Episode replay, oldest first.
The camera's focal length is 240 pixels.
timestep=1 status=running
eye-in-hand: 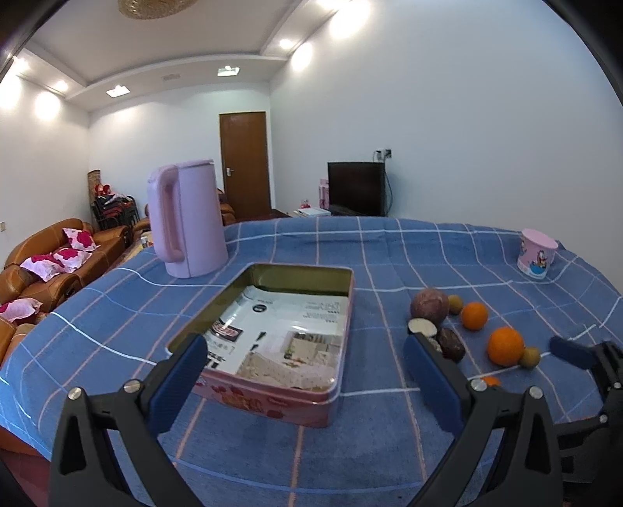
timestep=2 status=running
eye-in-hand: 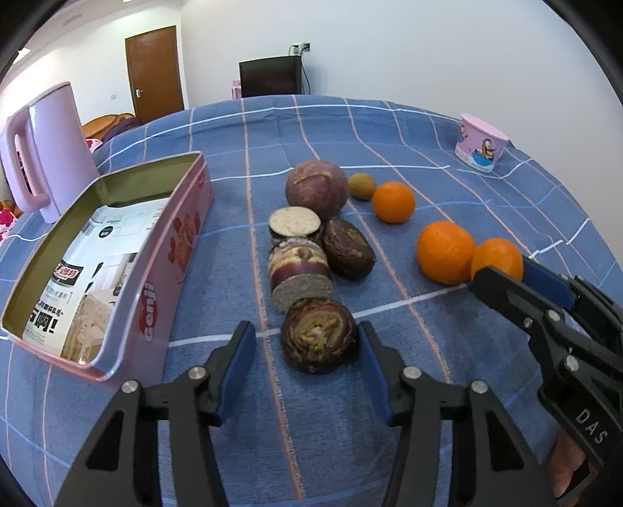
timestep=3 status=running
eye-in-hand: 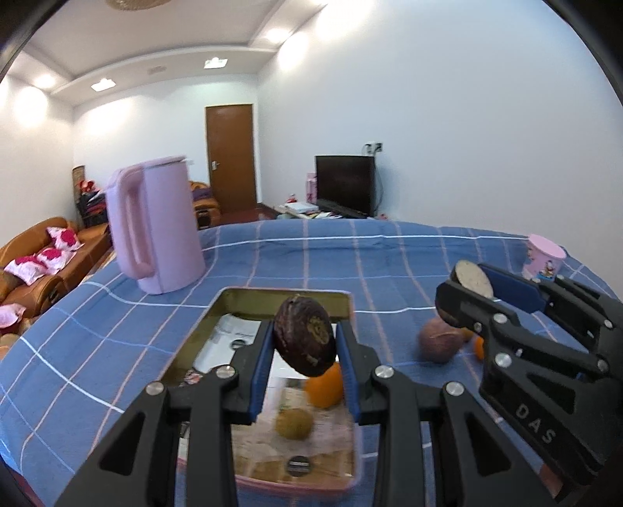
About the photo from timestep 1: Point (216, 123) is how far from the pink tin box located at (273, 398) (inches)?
It comes to 177.2 inches.
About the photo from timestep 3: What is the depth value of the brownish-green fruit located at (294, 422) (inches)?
It's roughly 5.5 inches from the lens.
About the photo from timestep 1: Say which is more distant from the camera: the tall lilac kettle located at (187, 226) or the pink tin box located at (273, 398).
The tall lilac kettle, by depth.
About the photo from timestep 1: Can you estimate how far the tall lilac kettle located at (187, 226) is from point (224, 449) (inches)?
About 13.9 inches, straight-line.
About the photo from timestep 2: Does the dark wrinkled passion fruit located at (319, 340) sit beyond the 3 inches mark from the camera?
yes
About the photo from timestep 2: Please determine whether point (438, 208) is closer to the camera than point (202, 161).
no
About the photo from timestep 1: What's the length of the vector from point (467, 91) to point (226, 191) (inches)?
I get 155.5 inches.
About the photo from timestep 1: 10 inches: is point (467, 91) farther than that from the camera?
yes
